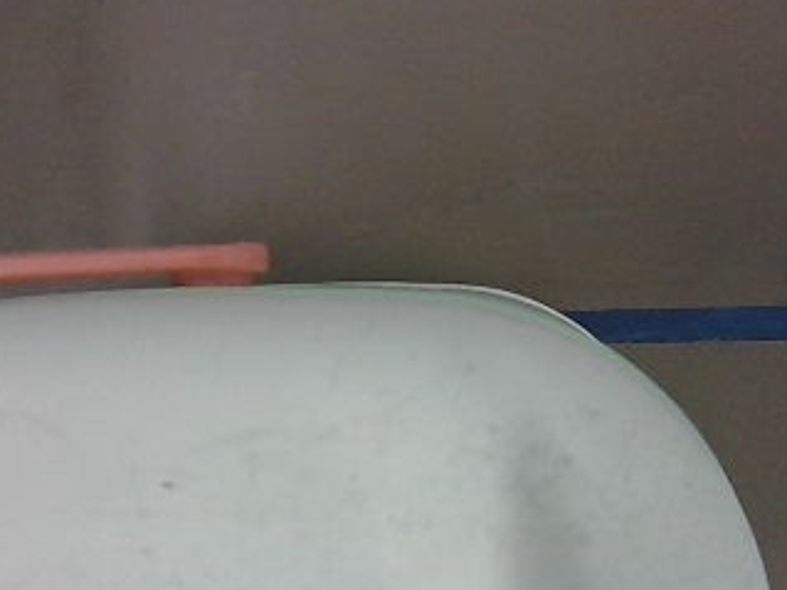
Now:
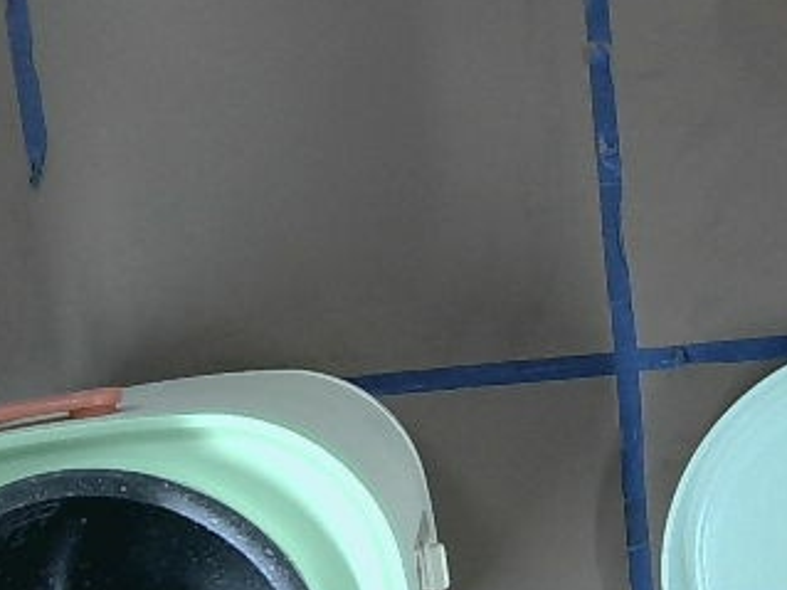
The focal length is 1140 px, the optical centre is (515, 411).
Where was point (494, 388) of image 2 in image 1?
[756, 345]
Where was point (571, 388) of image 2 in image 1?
out of view
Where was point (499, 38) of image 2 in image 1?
out of view
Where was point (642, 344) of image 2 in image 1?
out of view
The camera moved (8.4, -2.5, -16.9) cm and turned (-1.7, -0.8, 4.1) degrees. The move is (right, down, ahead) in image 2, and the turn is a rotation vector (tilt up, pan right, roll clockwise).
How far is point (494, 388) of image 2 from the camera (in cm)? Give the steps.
Same point in image 1: (756, 345)
Lens distortion: small
Corrected for the turn = (756, 345) rotated by (1.7, 0.8, -4.1) degrees = (767, 293)
Shift in x = 767 − 494 = 273 px
Pixels from centre = 767 − 515 = 252 px
Depth = (focal length × move right − pixels from centre × move ahead) ÷ shift = (1140 × 8.4 − 252 × (-16.9)) ÷ 273 = (9576 − (-4258.8)) ÷ 273 = 13834.8 ÷ 273 = 50.7 cm
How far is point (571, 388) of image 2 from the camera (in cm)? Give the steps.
Same point in image 1: out of view, so can't triangulate
Estimated depth ≈ 50.6 cm
